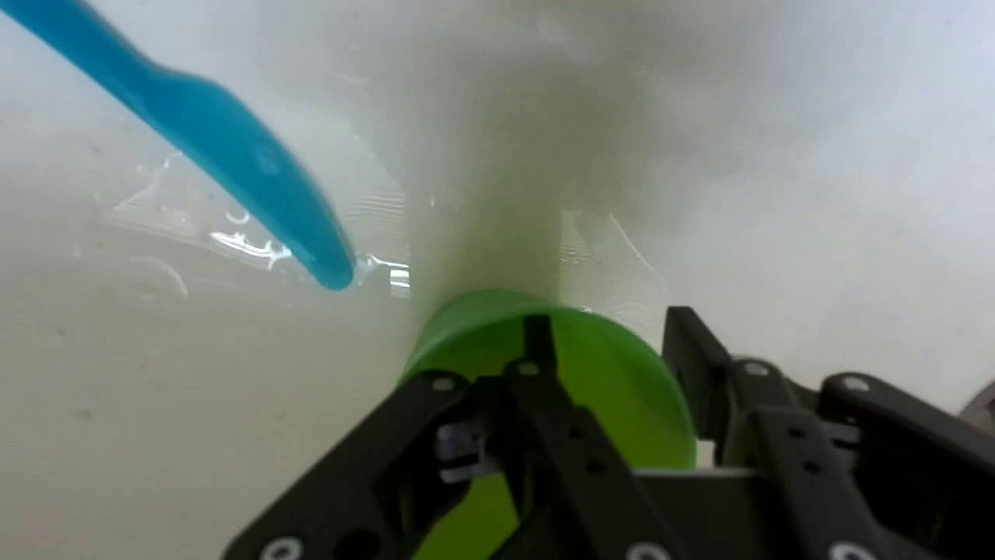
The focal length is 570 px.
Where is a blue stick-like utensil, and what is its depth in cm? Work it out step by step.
Position in the image: (226, 148)
Opposite edges: (172, 145), (222, 87)
Span in pixels = √((222 - 172)² + (145 - 87)²) = 77 px
Actual span ≈ 2.2 cm
Depth = focal length × actual span / span in pixels = 570 × 2.2 / 77 = 16.3 cm
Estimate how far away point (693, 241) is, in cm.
20.5
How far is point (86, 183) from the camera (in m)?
0.174
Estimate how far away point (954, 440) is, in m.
0.101
